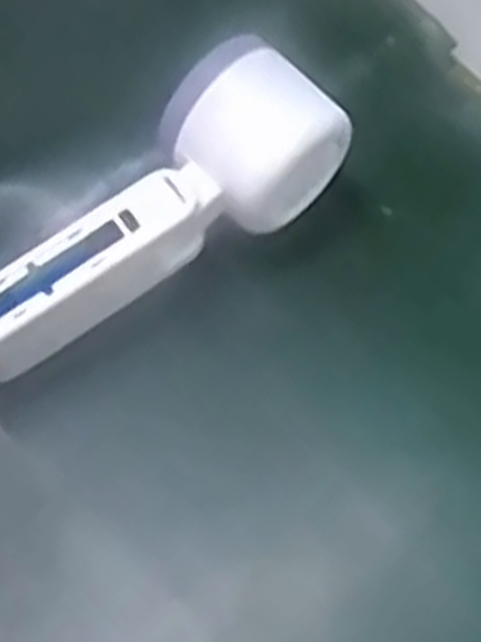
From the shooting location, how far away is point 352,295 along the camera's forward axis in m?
0.407

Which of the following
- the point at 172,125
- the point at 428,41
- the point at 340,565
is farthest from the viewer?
the point at 428,41

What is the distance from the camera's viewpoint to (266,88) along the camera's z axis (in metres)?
0.385

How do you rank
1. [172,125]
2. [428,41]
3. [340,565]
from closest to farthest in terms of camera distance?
1. [340,565]
2. [172,125]
3. [428,41]

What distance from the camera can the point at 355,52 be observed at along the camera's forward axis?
0.472m

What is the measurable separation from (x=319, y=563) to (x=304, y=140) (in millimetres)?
153

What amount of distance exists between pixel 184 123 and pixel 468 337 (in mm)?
133

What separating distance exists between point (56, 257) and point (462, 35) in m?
0.209

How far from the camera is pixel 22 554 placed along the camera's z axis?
376mm

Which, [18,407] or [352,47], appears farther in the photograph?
[352,47]

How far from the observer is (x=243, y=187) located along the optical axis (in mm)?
393

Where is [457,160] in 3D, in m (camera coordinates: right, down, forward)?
(0.089, -0.065, 0.436)

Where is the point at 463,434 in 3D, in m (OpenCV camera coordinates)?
(0.082, 0.042, 0.381)

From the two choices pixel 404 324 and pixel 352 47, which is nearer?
pixel 404 324

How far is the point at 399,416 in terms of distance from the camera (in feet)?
1.260

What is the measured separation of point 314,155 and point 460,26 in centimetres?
11.7

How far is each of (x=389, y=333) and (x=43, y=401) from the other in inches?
5.30

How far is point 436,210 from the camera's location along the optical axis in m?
0.427

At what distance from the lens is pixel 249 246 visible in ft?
1.357

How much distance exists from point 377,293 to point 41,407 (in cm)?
13.6

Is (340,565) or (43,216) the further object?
(43,216)

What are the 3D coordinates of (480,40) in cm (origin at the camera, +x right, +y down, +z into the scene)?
(10.3, -12.0, 46.4)

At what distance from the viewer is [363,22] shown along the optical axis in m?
0.475
